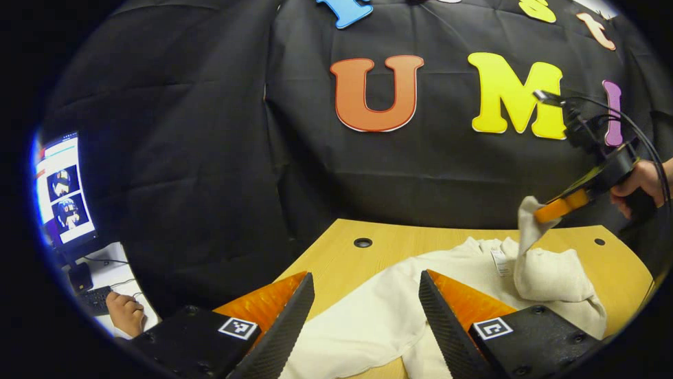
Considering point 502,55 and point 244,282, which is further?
point 244,282

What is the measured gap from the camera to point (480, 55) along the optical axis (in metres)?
0.429

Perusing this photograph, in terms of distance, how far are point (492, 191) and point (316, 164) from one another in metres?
0.591

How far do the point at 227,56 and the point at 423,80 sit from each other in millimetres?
669

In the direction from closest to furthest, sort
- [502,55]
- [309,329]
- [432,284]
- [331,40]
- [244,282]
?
[432,284] → [309,329] → [502,55] → [331,40] → [244,282]

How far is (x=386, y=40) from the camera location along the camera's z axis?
549 millimetres

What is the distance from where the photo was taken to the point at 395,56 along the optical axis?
0.559 metres

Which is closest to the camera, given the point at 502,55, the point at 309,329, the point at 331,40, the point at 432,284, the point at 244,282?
the point at 432,284

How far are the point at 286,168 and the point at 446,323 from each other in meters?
0.774

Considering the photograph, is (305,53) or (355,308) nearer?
(355,308)

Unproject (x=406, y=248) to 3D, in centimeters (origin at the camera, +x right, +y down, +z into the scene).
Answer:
(17.4, 17.4, 52.4)

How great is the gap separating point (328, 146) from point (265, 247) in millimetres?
493

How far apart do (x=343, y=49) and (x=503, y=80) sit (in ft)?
1.739

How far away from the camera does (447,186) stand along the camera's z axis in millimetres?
606

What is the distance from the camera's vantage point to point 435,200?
2.088 ft

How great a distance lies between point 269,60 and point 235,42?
167mm

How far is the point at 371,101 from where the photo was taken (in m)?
0.633

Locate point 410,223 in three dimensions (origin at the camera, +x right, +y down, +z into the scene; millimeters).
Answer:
(245, 133, 699)

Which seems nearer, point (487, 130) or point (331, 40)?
point (487, 130)

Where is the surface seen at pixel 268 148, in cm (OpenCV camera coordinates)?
(-24.9, -16.5, 75.4)

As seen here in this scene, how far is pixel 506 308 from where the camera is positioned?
2.70 inches

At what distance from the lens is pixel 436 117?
0.564 meters

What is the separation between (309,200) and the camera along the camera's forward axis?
0.828m
